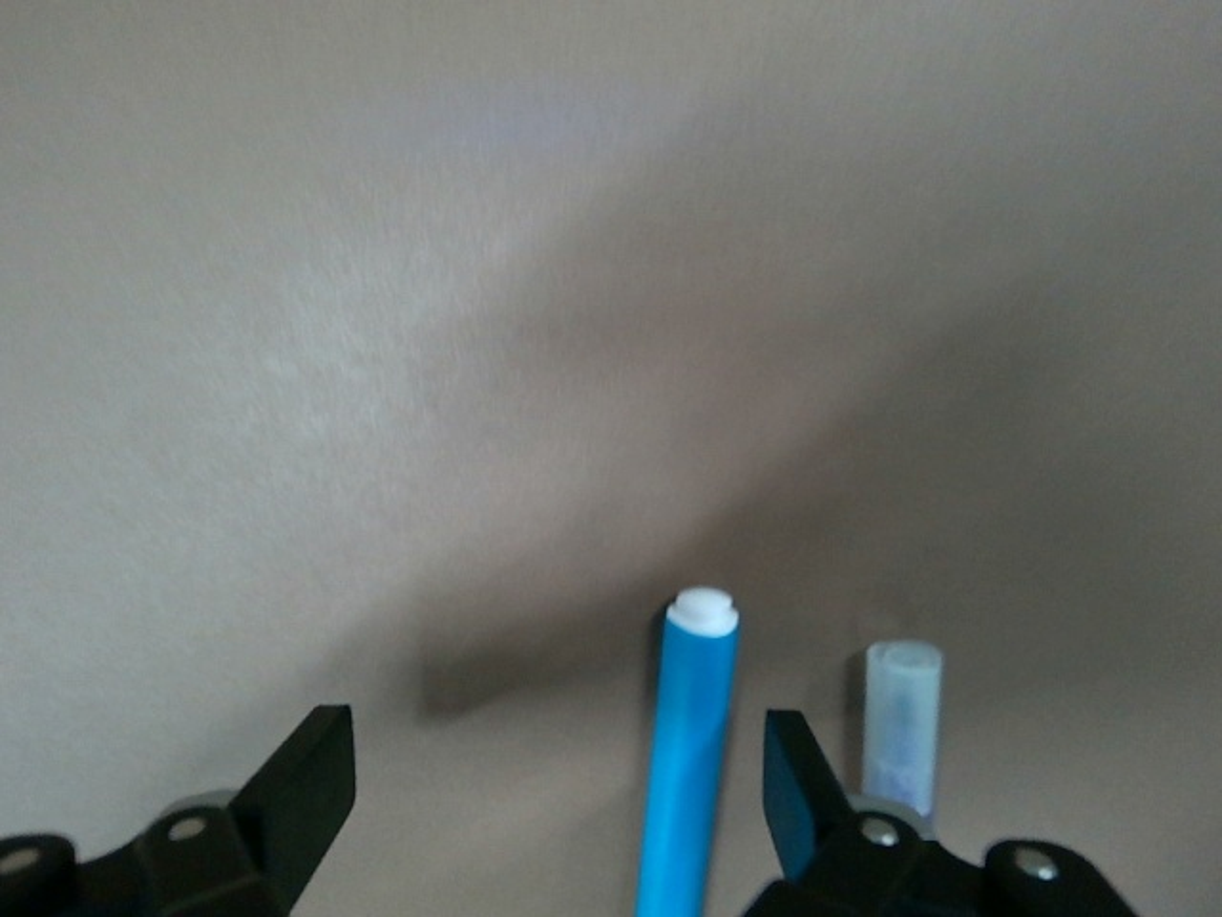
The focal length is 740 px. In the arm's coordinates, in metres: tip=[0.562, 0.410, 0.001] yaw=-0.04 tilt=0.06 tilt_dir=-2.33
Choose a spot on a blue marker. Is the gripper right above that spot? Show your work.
Blue marker: pixel (686, 755)
Spot straight below the gripper: (571, 710)
Offset right in the image ≈ 0.026 m
Offset up in the image ≈ -0.004 m
Image right, in the arm's axes = (cos(yaw), sin(yaw)) = (cos(-0.04), sin(-0.04)) = (0.999, -0.040)
Image up, in the arm's axes = (-sin(yaw), cos(yaw)) = (0.040, 0.999)
Move = offset right × image right + offset up × image up = 0.026 × (0.999, -0.040) + (-0.004) × (0.040, 0.999) = (0.026, -0.005) m
Goal = tip + move = (0.562, 0.410) + (0.026, -0.005) = (0.588, 0.405) m
Length of the move = √(0.026² + (-0.005)²) = 0.026 m
Lined up (within 0.02 m)? 0.026 ≥ 0.02, so no
